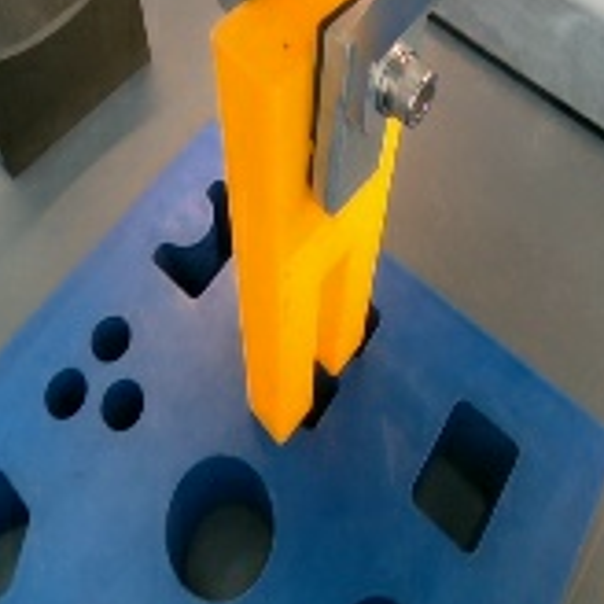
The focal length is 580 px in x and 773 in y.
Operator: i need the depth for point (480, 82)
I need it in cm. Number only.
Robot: 40.1
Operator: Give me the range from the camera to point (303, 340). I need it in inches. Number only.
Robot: 7.6
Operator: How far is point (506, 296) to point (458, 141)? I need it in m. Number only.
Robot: 0.090
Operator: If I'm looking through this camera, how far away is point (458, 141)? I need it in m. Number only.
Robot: 0.378
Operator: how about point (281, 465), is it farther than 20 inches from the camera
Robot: No
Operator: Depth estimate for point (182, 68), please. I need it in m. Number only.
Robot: 0.408
